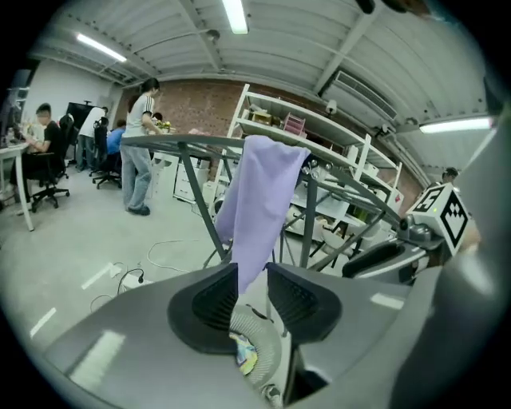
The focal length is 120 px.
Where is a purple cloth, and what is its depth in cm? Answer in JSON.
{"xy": [252, 212], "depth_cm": 24.5}
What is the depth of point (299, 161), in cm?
23.7
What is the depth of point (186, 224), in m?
1.334
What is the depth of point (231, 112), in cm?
195.9
